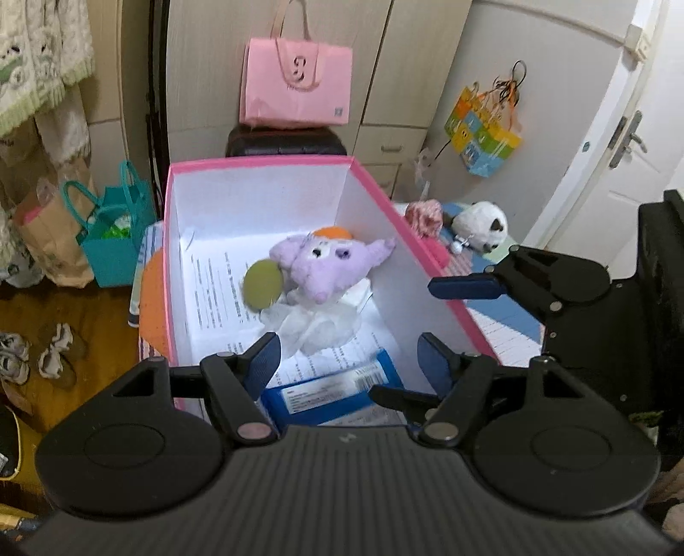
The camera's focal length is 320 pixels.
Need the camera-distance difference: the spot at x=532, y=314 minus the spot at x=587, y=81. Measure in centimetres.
-42.0
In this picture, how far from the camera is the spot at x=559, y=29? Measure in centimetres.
60.4
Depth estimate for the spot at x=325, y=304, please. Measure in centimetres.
27.9
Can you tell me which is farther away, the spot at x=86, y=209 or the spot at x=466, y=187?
spot at x=466, y=187
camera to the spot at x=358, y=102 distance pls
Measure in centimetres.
105.6
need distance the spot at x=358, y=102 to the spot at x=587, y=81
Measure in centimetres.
79.0
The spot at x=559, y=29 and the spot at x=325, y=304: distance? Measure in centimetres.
106.2
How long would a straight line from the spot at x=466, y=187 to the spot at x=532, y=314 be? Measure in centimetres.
109.6
